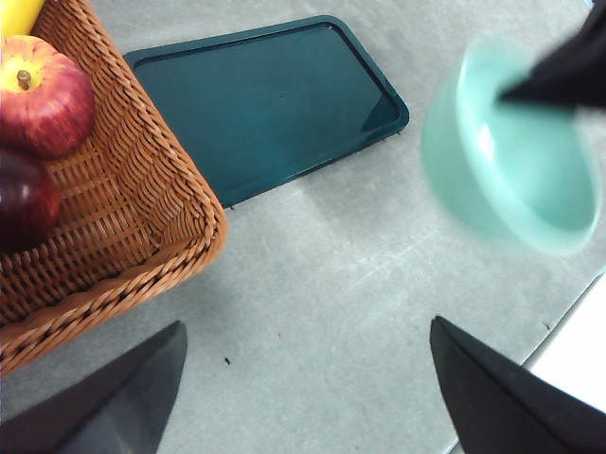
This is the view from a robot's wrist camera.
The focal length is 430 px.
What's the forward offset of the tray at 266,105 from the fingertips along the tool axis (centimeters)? 32.3 centimeters
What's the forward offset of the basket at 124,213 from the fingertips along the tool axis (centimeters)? 19.2 centimeters
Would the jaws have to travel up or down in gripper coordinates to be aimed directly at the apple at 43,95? Up
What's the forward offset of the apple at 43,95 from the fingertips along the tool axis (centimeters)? 16.4 centimeters
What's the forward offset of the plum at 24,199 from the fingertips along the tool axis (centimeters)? 12.5 centimeters
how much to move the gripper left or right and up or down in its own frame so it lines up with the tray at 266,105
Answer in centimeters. Left 4.3 centimeters and up 3.7 centimeters
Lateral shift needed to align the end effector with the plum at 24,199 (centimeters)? Left 15.9 centimeters
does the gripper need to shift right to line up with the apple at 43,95 No
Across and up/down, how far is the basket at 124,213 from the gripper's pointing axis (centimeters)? Left 13.6 centimeters and down 2.9 centimeters
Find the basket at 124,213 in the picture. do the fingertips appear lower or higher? Lower
